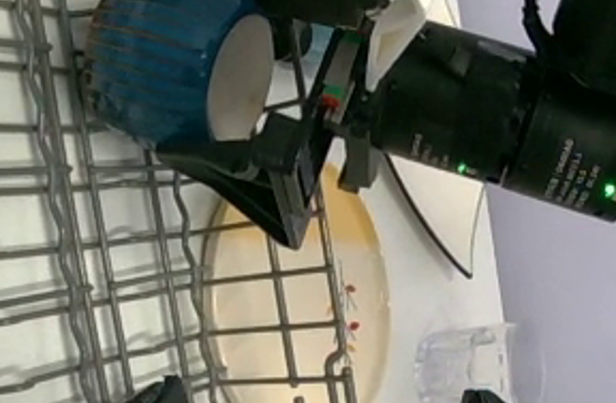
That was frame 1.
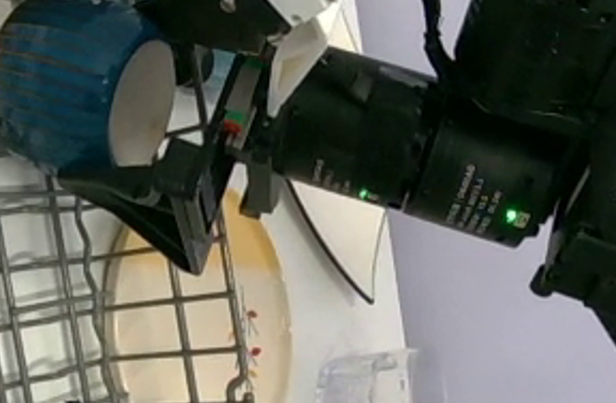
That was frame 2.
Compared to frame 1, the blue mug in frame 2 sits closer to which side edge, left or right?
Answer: left
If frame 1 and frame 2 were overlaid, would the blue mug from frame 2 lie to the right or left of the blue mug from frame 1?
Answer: left
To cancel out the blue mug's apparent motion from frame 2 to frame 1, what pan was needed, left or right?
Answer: right
